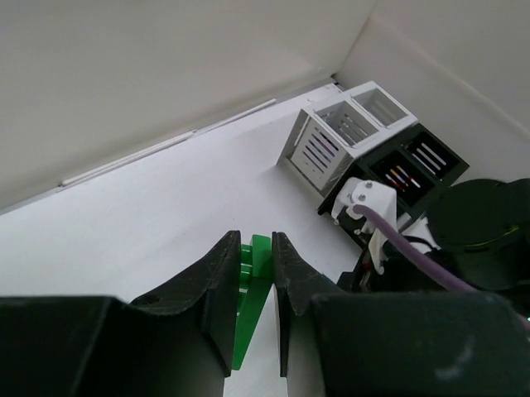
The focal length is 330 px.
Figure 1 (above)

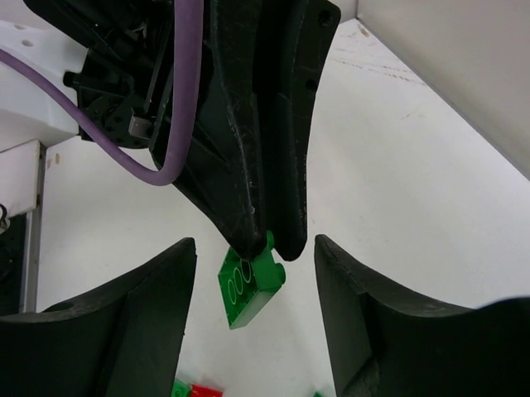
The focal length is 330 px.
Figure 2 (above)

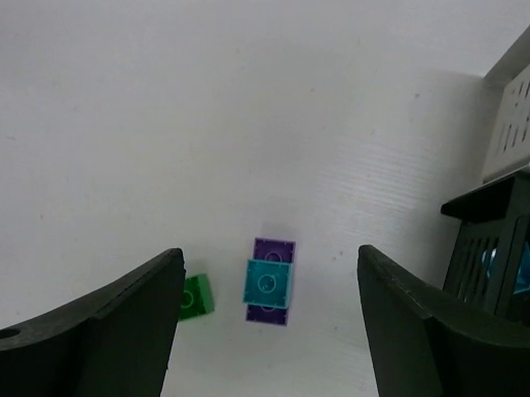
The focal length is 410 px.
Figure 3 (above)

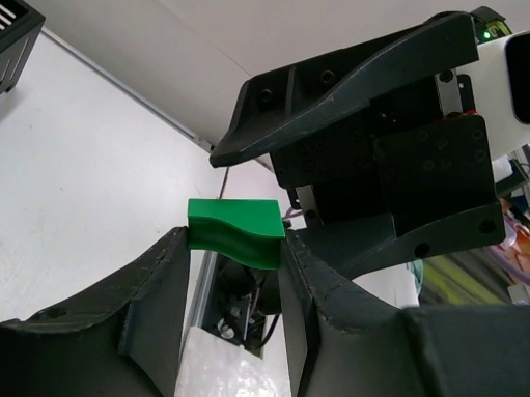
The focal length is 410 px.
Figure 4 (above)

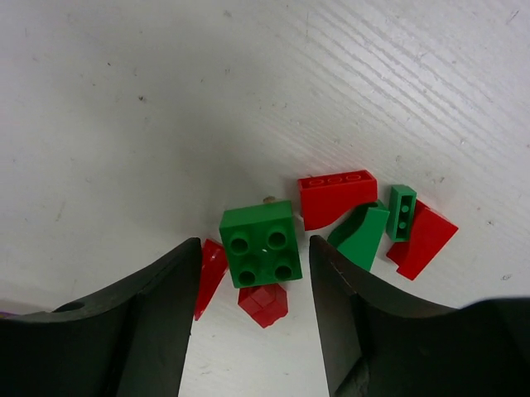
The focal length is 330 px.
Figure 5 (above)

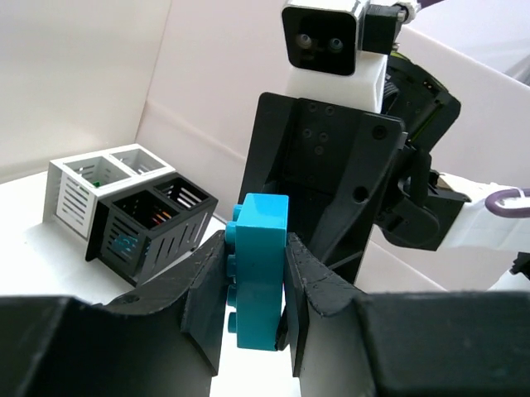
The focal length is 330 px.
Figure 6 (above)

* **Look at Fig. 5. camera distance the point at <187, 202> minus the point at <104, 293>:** 7 centimeters
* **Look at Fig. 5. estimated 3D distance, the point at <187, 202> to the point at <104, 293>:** 7 centimeters
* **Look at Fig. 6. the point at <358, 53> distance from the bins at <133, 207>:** 47 centimeters
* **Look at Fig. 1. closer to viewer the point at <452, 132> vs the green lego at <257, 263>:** the green lego at <257, 263>
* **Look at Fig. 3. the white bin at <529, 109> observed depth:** 24 centimeters
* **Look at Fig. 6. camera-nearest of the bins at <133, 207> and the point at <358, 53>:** the point at <358, 53>
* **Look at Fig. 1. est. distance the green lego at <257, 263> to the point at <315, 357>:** 11 centimeters
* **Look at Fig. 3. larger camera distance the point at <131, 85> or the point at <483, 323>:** the point at <131, 85>
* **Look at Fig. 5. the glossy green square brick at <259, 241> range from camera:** 14 centimeters
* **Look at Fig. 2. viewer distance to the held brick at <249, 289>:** 14 centimeters
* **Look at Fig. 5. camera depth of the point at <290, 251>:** 14 centimeters
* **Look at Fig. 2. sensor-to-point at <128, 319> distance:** 8 centimeters
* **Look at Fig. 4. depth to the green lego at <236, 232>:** 14 centimeters
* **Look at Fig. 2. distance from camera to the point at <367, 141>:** 50 centimeters
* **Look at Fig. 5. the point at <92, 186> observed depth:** 15 centimeters
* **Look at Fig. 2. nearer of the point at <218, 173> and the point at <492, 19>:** the point at <218, 173>
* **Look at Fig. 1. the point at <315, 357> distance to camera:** 3 centimeters
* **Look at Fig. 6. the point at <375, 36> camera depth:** 17 centimeters
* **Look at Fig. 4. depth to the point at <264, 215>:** 14 centimeters
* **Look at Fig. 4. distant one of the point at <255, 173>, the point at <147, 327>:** the point at <255, 173>
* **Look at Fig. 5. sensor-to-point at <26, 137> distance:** 14 centimeters
